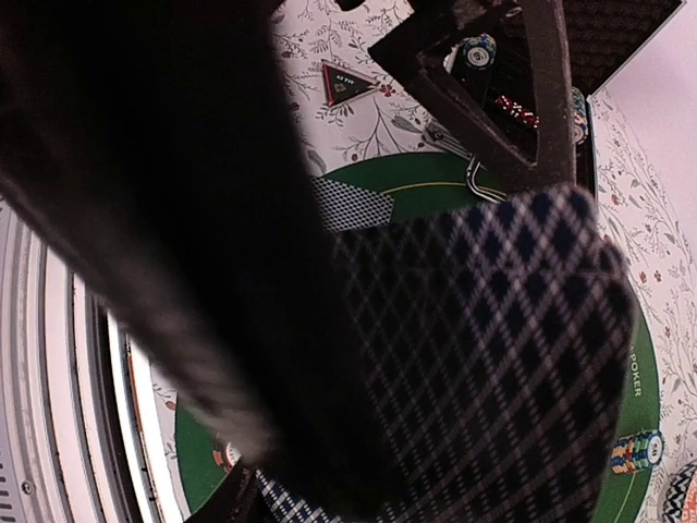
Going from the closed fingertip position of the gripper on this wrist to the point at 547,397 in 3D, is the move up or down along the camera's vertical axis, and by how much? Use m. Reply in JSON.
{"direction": "up", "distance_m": 0.038}

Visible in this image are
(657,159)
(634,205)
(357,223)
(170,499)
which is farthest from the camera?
(657,159)

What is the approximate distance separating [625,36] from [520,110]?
0.18 m

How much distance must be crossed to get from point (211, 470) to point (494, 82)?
0.48 meters

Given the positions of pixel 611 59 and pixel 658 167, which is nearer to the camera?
pixel 611 59

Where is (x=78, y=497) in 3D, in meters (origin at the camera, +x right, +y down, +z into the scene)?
(-0.196, 0.172, 0.179)

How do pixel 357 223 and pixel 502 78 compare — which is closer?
pixel 357 223

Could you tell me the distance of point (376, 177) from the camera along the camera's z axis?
0.32 metres

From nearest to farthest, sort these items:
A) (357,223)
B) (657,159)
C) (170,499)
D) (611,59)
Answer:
(170,499)
(357,223)
(611,59)
(657,159)

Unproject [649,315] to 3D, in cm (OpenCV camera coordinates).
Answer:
(35.9, 6.7, 34.1)

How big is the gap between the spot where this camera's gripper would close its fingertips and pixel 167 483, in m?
0.20

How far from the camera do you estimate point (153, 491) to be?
21.5 centimetres

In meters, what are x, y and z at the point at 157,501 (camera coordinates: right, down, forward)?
(-0.145, 0.182, 0.212)

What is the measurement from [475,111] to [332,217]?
0.649ft

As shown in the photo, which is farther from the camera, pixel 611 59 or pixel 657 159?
pixel 657 159

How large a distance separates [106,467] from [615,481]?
45.1 cm

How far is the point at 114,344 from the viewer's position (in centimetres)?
24.0

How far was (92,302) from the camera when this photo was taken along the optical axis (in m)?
0.24

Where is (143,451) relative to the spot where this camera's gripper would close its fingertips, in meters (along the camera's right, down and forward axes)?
(-0.159, 0.094, 0.132)

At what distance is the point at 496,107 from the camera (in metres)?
0.37

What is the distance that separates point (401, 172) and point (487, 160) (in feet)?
0.76

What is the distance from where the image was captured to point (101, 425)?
0.21m

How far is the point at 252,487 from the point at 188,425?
18.7 cm

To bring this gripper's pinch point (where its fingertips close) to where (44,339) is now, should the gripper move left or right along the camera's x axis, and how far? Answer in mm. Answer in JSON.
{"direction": "left", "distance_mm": 235}

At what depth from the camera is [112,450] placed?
0.21 metres

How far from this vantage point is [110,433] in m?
0.21

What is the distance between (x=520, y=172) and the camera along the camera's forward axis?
9.5 cm
